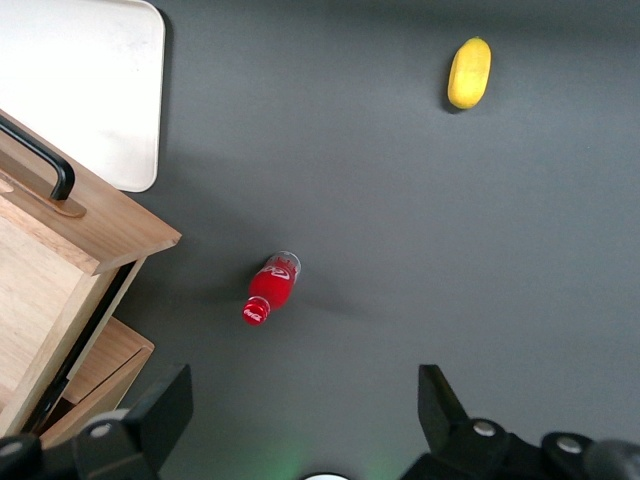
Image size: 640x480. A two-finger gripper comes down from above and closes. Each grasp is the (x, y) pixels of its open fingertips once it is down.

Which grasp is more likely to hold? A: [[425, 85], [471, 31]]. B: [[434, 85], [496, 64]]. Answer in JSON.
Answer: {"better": "B", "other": "slips"}

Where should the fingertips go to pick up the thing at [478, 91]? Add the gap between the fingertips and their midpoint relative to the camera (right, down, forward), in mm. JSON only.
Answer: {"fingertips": [[443, 71], [489, 79]], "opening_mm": 64, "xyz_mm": [193, -226, 522]}

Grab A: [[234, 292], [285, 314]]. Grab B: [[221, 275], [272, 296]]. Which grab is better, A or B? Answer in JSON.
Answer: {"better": "A", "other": "slips"}

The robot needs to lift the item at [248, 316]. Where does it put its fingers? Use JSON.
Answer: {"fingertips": [[241, 294], [277, 315]]}

